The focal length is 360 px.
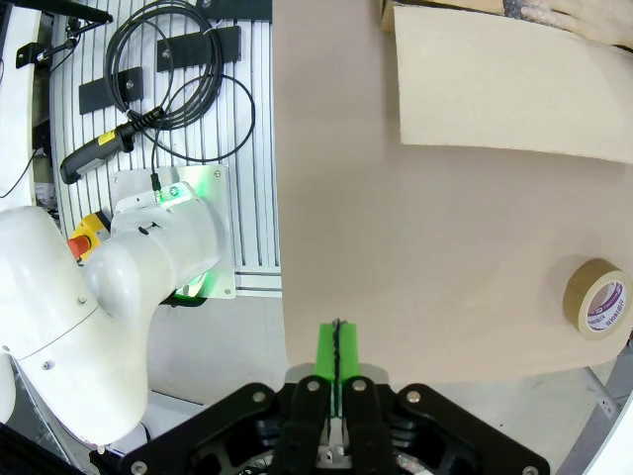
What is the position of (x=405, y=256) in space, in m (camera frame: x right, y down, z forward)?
(0.109, 0.012, 0.427)

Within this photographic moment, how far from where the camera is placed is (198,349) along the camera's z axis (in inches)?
57.34

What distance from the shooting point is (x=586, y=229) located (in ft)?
1.278

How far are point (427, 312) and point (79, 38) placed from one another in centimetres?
74.2

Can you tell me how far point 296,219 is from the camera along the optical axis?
42.5 cm

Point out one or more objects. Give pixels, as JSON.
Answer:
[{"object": "tape roll", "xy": [598, 300]}]

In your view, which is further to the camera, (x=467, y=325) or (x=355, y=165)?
(x=467, y=325)

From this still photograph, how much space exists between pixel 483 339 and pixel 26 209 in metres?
0.568

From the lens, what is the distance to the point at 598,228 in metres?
0.386

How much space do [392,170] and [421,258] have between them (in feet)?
0.378

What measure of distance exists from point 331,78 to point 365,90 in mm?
41

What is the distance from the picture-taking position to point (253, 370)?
1.458m

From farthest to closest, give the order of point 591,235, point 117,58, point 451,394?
1. point 451,394
2. point 117,58
3. point 591,235

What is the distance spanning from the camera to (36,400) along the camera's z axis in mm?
1963

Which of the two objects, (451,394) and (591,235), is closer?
(591,235)

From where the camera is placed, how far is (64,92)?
1.753 ft

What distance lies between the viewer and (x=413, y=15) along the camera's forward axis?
0.254 meters

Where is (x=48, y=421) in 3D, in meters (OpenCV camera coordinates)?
(-2.187, 1.423, 2.027)
